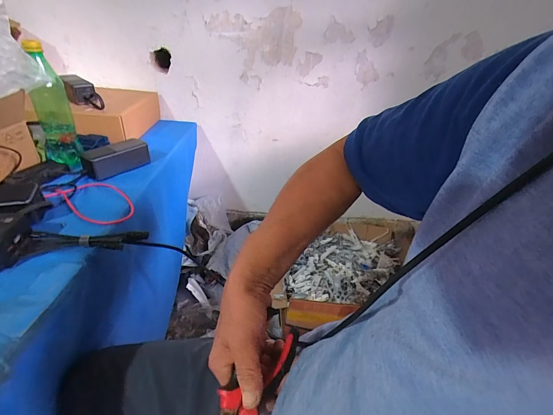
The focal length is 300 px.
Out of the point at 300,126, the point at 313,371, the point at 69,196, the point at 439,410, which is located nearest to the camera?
the point at 439,410

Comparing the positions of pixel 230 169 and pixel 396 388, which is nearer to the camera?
pixel 396 388

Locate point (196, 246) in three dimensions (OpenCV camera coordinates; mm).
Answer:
(-275, 134, 1028)

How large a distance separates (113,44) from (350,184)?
33.68 inches

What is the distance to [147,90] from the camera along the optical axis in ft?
2.96

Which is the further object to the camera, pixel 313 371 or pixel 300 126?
pixel 300 126

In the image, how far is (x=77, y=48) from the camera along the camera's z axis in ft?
2.83

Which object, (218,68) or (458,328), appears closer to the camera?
(458,328)

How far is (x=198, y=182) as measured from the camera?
1.04 metres

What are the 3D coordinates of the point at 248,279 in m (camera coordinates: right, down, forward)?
(-0.031, 0.079, 0.326)

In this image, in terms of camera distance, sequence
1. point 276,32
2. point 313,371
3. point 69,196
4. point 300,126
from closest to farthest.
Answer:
point 313,371 → point 69,196 → point 276,32 → point 300,126

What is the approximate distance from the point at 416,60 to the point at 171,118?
751 millimetres

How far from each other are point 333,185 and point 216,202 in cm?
73.5

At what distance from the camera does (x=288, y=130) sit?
96.1cm

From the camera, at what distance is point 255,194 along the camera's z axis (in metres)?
1.12

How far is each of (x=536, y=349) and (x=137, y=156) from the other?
692 mm

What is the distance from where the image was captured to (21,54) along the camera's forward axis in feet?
1.73

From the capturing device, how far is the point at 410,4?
2.560 ft

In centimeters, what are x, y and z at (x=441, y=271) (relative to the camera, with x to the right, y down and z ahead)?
(12.3, 4.7, 22.2)

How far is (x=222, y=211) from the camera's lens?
1.07 m

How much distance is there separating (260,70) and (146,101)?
0.36 metres

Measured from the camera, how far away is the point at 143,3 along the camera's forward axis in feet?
2.58

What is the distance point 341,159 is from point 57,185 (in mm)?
547
